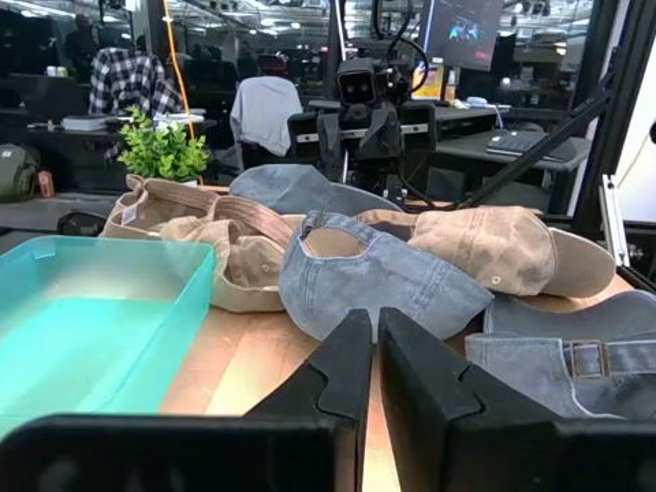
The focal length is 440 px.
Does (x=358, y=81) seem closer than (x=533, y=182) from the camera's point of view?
Yes

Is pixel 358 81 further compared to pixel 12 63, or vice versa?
pixel 12 63

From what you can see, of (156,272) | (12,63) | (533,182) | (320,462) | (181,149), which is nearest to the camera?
(320,462)

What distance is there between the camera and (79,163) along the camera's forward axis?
155.17 inches

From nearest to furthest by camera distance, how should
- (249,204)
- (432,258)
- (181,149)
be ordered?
(432,258), (249,204), (181,149)

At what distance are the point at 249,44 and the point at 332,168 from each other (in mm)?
3341

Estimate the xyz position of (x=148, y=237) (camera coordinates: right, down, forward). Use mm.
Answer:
(-203, -10, 505)

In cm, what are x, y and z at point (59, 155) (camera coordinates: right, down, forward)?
(-235.4, -79.6, 390.4)

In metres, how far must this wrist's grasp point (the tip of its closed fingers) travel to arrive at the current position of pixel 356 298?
0.23

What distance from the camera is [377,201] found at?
1.801 ft

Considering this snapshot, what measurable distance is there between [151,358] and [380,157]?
36.6 cm

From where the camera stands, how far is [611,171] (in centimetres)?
70.1

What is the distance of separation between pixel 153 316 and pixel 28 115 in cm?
231.9

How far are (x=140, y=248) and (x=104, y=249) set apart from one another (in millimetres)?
38

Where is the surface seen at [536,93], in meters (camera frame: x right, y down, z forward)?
(1.624, -1.187, 3.411)

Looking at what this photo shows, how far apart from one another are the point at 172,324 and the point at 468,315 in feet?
0.77

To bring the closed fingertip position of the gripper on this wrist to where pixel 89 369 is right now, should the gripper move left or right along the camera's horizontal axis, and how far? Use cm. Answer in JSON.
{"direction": "left", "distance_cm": 21.3}

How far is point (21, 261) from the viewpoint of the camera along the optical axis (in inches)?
17.03

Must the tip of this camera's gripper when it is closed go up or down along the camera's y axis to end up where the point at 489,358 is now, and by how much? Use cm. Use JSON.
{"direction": "down", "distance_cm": 6.6}

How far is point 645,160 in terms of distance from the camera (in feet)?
2.54

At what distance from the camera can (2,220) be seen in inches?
127.23

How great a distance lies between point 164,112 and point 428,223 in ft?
9.21

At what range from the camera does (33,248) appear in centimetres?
44.8

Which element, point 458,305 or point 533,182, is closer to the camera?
point 458,305

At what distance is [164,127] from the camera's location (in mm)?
679

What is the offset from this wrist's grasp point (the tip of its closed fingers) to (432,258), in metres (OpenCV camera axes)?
(0.067, -0.010, 0.225)

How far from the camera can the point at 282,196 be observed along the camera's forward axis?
584mm
